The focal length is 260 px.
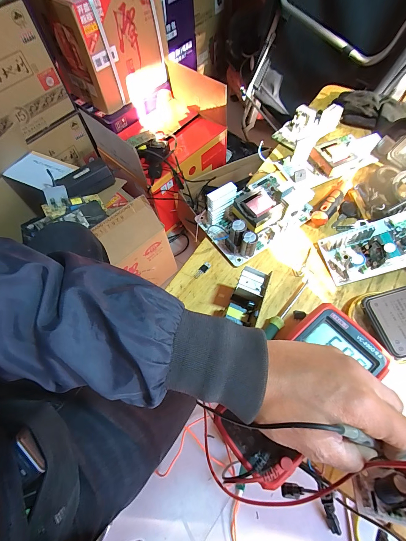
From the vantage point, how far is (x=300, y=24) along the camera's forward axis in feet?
2.63

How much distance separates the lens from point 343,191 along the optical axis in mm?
412

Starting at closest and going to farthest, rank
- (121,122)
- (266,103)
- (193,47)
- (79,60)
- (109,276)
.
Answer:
(109,276)
(79,60)
(121,122)
(266,103)
(193,47)

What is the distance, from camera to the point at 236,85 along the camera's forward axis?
1496mm

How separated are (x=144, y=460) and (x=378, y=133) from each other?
0.70m

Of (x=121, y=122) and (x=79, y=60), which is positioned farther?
(x=121, y=122)

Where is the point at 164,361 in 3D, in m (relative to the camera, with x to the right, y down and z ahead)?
(-0.028, 0.065, 0.187)

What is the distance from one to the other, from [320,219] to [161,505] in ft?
2.65

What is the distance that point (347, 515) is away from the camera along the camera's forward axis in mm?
648

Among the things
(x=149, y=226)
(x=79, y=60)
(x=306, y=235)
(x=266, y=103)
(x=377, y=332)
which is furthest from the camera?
(x=266, y=103)

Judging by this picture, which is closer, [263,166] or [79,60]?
[263,166]

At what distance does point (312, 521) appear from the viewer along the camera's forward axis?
2.174 feet

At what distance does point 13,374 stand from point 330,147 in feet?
1.64

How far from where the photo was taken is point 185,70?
2.859ft

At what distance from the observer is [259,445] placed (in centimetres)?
25.3

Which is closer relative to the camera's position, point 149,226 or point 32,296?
point 32,296

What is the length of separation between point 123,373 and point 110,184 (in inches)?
28.43

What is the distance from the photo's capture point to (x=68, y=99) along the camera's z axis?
911 millimetres

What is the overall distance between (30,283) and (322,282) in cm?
33.9

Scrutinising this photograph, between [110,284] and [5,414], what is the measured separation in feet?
0.95

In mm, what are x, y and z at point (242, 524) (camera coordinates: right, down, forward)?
(101, 650, 666)

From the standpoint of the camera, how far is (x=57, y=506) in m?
0.32

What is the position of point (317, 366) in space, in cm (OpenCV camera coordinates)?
(8.4, 7.1, 19.2)
